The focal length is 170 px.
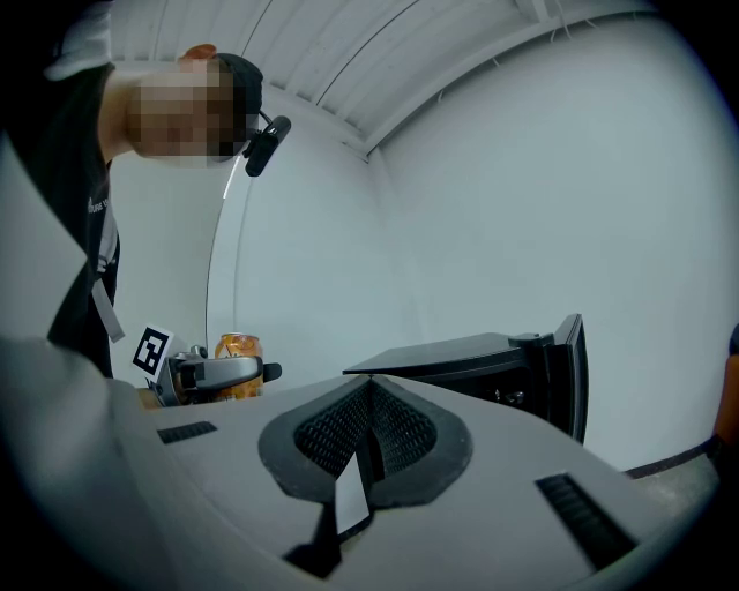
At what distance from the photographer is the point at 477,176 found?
2.752ft

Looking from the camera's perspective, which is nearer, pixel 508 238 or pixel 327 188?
pixel 508 238

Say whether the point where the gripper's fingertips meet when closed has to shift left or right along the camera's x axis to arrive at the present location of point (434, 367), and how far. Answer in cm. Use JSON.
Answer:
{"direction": "right", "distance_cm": 11.8}

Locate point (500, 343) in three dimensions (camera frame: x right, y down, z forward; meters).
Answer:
(0.263, 0.103, 0.302)

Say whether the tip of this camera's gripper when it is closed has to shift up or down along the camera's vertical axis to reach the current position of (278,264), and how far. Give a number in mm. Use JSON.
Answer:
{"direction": "up", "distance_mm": 176}

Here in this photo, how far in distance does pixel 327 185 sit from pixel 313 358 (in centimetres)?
105.5

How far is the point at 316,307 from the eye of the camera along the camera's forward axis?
0.774 metres

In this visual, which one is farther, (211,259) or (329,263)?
(329,263)

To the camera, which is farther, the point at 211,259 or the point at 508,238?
the point at 508,238

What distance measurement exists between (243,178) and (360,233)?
74.9 centimetres

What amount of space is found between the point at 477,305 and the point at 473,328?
0.418 ft

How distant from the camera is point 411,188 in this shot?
3.860 feet

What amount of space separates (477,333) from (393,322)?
49.2cm

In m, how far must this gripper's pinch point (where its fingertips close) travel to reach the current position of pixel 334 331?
0.719

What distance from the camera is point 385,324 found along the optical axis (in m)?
1.017

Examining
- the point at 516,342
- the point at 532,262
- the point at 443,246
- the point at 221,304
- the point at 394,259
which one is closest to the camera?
the point at 516,342

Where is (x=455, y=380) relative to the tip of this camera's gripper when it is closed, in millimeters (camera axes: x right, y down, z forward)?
(155, 101, 165)

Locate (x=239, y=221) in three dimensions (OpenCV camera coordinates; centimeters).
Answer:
(-57.4, -31.2, 62.2)

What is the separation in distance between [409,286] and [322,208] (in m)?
0.742

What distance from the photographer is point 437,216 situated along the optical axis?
1039 millimetres

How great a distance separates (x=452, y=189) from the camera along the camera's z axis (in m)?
0.962

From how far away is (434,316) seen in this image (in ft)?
3.362

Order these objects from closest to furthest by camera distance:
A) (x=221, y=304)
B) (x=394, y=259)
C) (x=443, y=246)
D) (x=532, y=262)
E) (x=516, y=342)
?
(x=516, y=342), (x=221, y=304), (x=532, y=262), (x=443, y=246), (x=394, y=259)

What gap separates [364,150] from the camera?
4.657 feet

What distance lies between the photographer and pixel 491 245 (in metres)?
0.813

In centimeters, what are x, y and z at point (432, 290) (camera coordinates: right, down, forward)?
(37.7, -1.6, 104.7)

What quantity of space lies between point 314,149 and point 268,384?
4.919ft
